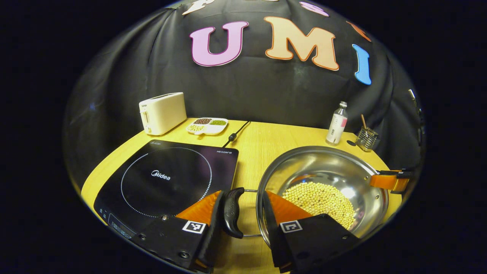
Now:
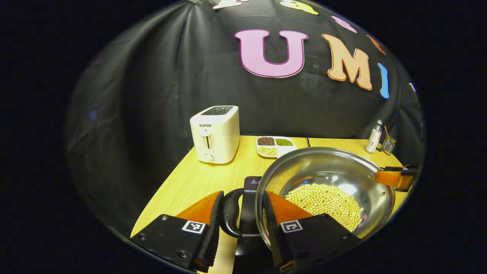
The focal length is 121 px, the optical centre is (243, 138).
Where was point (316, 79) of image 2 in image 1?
[256, 62]
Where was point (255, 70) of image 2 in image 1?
[201, 61]
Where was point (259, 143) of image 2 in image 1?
[195, 122]
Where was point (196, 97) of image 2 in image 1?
[159, 87]
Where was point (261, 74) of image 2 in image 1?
[205, 64]
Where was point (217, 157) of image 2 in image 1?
[153, 129]
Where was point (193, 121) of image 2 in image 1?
[140, 104]
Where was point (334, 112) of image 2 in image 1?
[283, 95]
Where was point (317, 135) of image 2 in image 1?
[264, 119]
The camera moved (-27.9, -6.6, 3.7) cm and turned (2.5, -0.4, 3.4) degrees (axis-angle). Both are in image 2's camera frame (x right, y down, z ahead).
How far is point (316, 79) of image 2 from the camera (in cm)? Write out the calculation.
Same point in image 1: (256, 62)
Lens distortion: too large to triangulate
Depth ≈ 39.9 cm
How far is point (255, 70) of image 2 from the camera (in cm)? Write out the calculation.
Same point in image 1: (201, 61)
Lens distortion: too large to triangulate
Depth ≈ 44.4 cm
